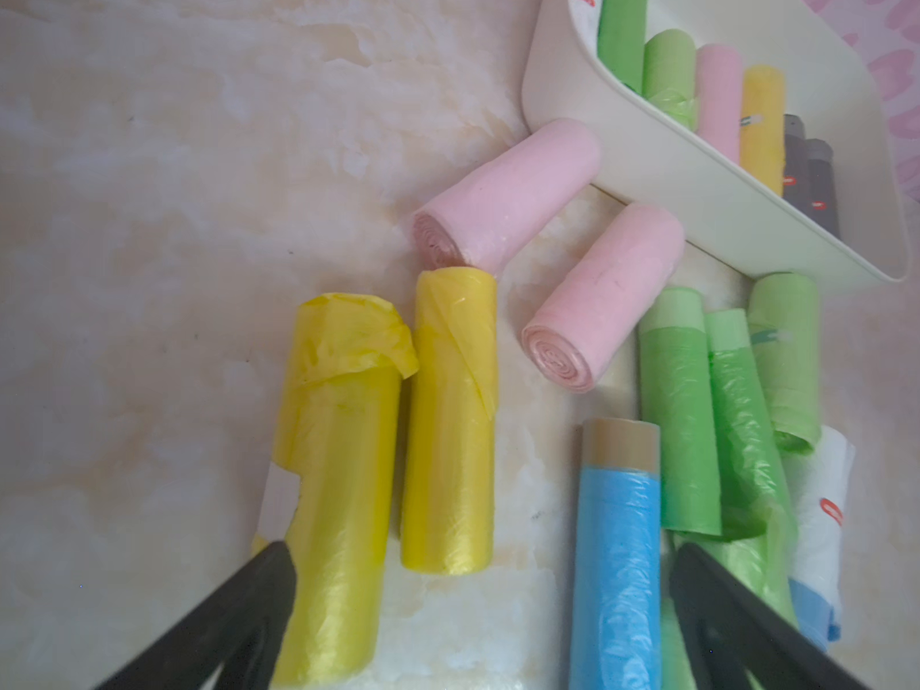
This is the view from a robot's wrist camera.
- Which way in the image would the pink roll located at <583, 322> need to slide to cover the pale green roll located at <783, 310>, left or right?
- right
- Suppose another picture is butted against this photo's left edge. Is the shallow cream-white plastic storage box located at <660, 166> nearer that shared border than the opposite edge?
- no
- Which fits the blank to make this false, closer to or farther from: 'the yellow roll located at <453, 406> is ___ the camera than the pale green roll located at <783, 310>'?
- farther from
